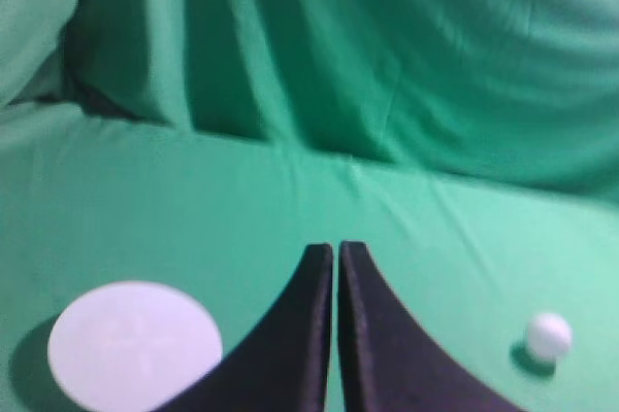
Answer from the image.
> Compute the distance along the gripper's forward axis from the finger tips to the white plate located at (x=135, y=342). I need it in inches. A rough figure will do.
8
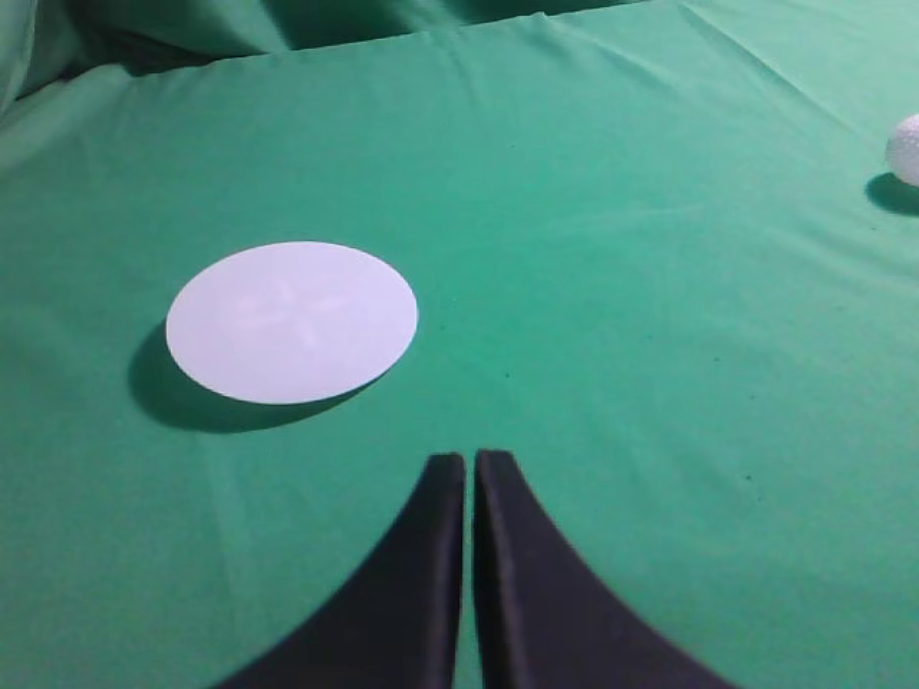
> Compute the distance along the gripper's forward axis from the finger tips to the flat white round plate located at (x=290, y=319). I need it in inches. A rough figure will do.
9
